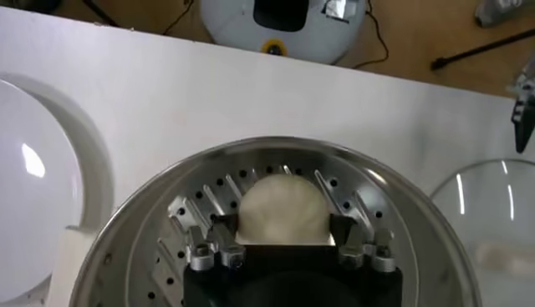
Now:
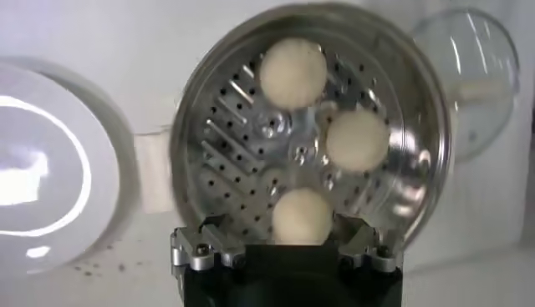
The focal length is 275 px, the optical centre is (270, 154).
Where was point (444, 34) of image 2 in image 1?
[500, 181]
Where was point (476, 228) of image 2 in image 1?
out of view
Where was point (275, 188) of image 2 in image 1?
out of view
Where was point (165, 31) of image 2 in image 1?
[184, 94]
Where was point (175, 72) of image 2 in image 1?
[179, 138]
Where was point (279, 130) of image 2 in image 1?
hidden
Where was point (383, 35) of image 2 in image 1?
[409, 201]
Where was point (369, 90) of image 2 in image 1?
hidden
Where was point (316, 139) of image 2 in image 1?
hidden
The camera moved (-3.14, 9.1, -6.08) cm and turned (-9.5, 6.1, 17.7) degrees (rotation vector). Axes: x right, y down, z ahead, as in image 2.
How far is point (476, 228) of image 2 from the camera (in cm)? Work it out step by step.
Same point in image 1: out of view, so can't triangulate
Depth by eye: about 60.9 cm
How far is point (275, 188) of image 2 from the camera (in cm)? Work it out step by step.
Same point in image 1: out of view, so can't triangulate
Depth by eye: about 34.7 cm
